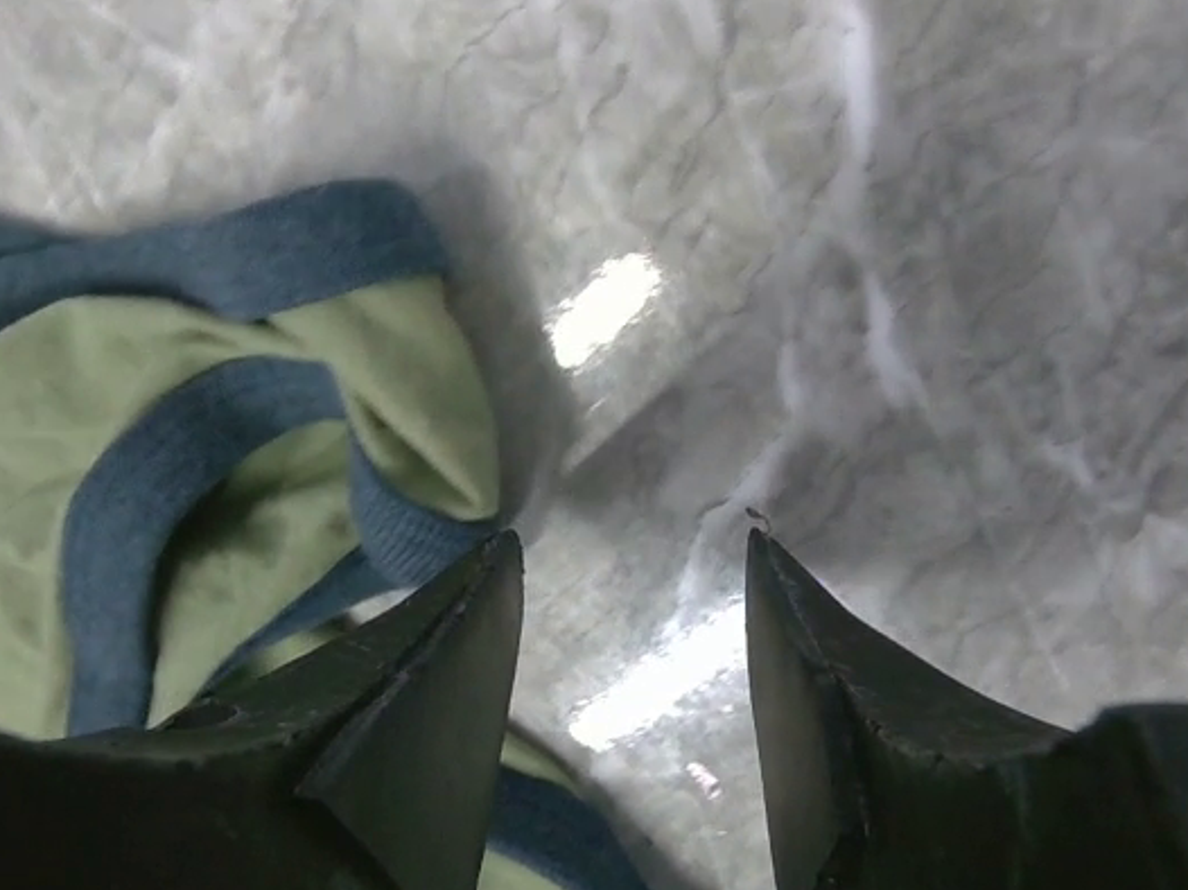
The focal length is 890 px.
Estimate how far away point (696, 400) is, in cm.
14.8
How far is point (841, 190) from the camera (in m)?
0.131
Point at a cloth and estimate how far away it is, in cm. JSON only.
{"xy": [204, 434], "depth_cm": 15.2}
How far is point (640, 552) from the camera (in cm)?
16.0
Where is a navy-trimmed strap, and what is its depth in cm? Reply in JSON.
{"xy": [545, 830], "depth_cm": 17.4}
